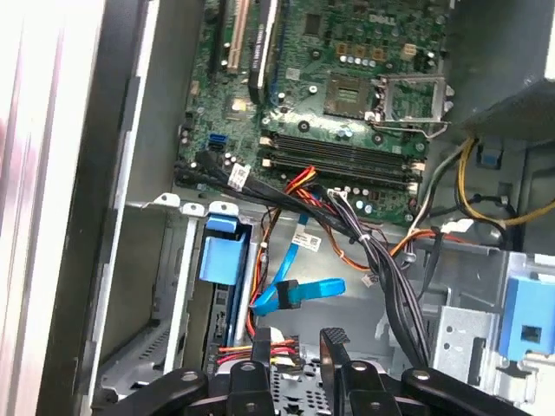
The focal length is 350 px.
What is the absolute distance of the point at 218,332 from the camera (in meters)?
0.209

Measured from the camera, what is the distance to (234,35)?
0.335m

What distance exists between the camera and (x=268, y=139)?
329 millimetres

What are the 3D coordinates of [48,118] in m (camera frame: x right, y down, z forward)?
(-0.244, -0.101, 0.367)

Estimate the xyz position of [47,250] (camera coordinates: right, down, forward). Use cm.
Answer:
(-24.5, 4.2, 36.6)

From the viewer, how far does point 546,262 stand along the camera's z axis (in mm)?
193

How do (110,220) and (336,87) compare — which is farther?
(336,87)

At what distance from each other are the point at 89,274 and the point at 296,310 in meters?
0.224

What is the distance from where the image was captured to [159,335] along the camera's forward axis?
0.981 ft

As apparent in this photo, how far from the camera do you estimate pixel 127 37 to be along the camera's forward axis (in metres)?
0.189

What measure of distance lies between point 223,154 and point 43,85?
0.214 meters

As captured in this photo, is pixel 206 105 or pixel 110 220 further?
pixel 206 105

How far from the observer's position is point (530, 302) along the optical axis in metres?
0.189

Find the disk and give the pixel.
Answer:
(223, 255)

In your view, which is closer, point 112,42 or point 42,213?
point 112,42

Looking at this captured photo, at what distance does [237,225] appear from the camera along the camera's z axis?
0.216 metres

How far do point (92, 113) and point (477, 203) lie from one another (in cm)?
35.3

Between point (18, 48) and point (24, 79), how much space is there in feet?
0.112
